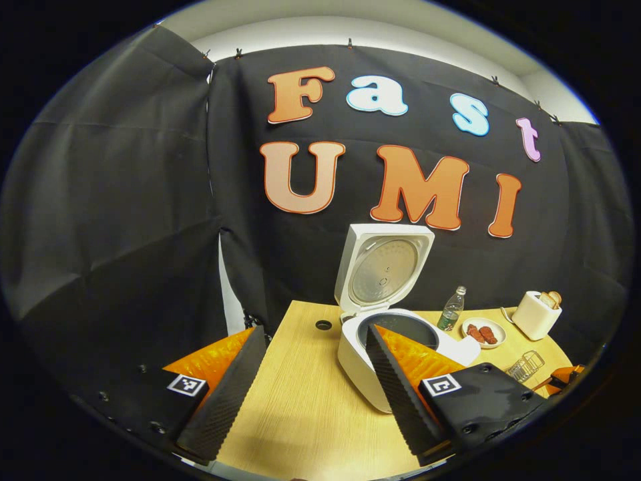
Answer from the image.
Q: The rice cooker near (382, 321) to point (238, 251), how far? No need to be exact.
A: That's roughly 72 centimeters.
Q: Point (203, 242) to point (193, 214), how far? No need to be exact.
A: That's roughly 15 centimeters.
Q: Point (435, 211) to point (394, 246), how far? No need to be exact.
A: That's roughly 38 centimeters.
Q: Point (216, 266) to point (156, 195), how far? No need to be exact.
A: That's roughly 51 centimeters.
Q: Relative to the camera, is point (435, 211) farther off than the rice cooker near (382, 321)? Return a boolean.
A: True
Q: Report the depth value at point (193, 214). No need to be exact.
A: 67 centimeters or so.
